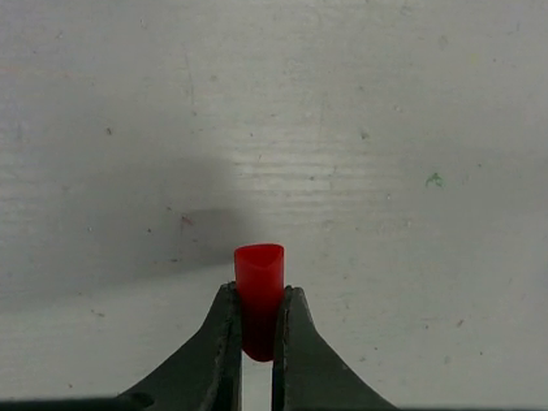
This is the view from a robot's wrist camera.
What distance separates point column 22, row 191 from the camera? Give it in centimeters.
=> 13.9
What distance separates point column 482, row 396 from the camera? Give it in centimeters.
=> 22.7
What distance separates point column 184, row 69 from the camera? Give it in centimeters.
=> 13.8
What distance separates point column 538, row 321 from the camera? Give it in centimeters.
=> 21.8
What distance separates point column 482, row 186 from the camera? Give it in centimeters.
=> 18.0
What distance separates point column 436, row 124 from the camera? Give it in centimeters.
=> 16.4
